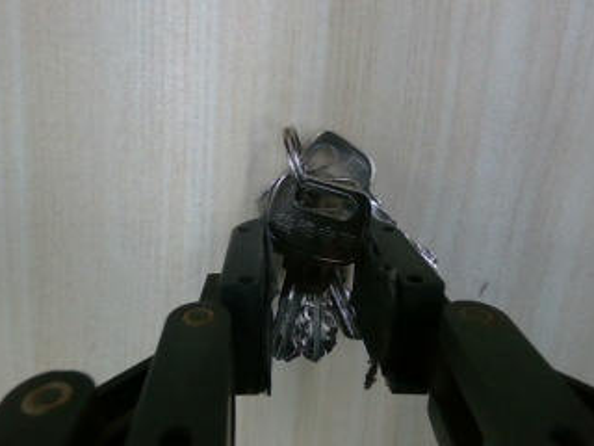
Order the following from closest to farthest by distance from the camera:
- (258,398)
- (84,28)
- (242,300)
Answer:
(242,300), (84,28), (258,398)

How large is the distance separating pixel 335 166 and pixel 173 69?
5.2cm

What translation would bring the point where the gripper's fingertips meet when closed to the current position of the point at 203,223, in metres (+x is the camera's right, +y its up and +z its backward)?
(-0.032, 0.007, -0.001)

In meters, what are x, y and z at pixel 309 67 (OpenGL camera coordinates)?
(0.003, 0.042, -0.109)

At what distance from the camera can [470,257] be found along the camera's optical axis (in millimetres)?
120

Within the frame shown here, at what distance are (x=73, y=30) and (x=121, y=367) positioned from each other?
9.7 centimetres

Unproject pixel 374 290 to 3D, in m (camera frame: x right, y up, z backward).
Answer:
(0.016, -0.014, -0.084)

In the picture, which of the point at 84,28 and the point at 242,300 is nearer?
the point at 242,300

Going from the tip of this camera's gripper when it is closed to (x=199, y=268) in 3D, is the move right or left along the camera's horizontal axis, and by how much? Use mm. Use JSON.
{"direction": "left", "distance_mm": 33}

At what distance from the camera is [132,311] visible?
0.389ft

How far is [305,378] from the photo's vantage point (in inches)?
4.90

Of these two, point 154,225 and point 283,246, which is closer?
point 283,246

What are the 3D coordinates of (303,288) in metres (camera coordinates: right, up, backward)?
(0.001, -0.015, -0.094)

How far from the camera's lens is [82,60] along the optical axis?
0.106m

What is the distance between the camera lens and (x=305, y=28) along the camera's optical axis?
0.107 meters

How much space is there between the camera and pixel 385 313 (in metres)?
0.078

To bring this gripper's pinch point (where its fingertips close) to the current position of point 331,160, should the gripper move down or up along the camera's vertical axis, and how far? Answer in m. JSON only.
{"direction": "up", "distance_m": 0.022}

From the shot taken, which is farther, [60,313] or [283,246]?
[60,313]

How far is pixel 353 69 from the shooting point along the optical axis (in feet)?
0.358

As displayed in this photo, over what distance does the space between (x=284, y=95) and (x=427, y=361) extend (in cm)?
7.4

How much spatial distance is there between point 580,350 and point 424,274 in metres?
0.086

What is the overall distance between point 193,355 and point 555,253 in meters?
0.110

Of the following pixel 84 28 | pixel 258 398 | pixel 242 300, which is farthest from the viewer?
pixel 258 398

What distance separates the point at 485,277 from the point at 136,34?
12.0 centimetres

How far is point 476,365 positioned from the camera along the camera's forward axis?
5.9cm

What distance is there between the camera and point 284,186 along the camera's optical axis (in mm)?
93

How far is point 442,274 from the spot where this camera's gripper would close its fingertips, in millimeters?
39
